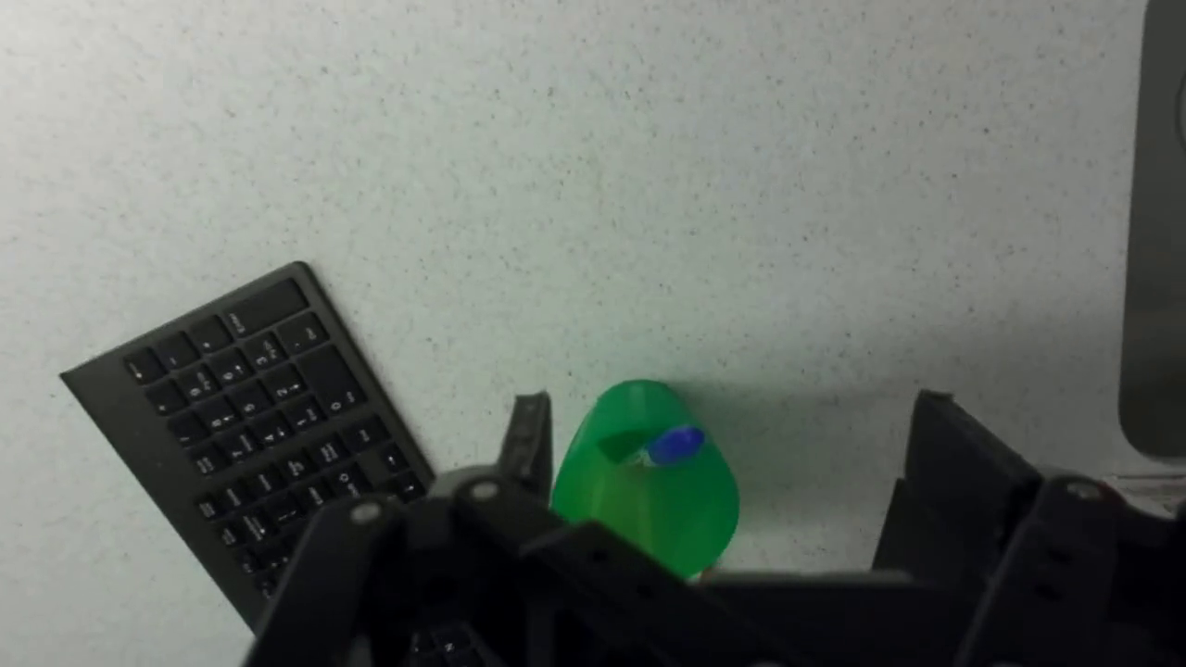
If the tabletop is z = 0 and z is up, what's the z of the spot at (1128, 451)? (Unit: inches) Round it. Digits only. 0
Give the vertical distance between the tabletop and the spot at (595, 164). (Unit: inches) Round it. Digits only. 0
